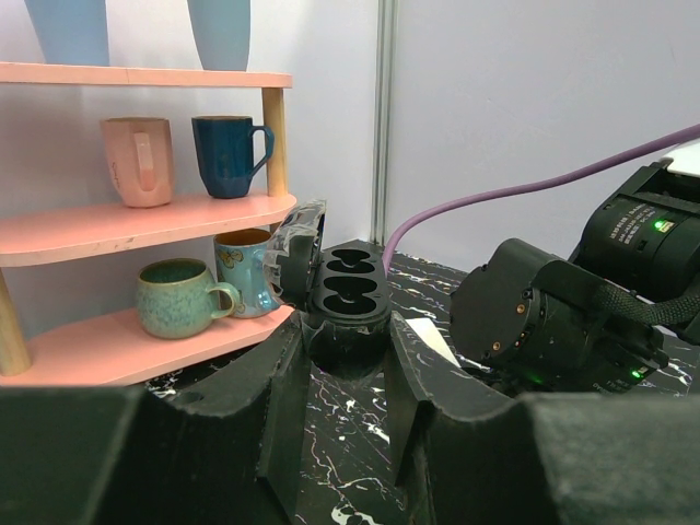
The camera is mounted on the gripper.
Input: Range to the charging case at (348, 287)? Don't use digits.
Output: thirteen centimetres
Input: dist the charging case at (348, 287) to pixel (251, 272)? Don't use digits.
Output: forty-eight centimetres
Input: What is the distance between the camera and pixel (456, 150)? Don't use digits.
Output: ninety centimetres
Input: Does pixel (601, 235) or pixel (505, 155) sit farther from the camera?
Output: pixel (505, 155)
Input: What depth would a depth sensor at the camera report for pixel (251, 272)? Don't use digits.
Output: fifty-nine centimetres
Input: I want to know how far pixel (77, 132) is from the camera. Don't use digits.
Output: fifty-seven centimetres
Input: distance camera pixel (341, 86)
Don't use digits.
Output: ninety centimetres
